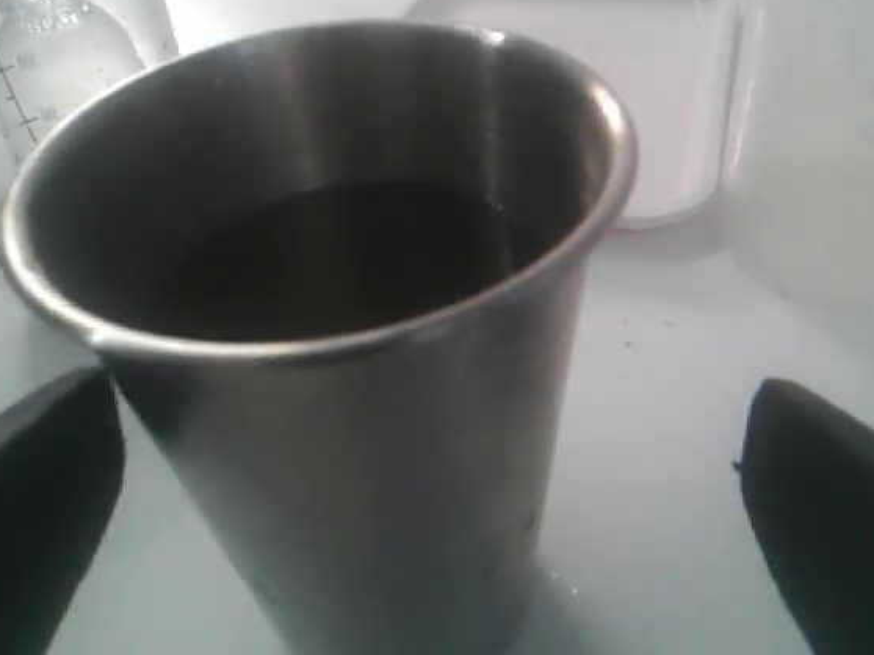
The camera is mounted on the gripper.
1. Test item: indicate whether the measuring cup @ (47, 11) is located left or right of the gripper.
Left
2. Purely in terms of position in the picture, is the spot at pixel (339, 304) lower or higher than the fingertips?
Higher
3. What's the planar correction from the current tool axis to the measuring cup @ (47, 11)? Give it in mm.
Left by 103 mm; up by 59 mm
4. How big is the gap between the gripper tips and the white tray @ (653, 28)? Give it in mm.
Approx. 369 mm
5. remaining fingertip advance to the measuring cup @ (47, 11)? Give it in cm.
Approx. 12.0 cm
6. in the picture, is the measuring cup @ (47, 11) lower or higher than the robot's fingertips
Higher
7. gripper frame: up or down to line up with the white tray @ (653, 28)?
Up
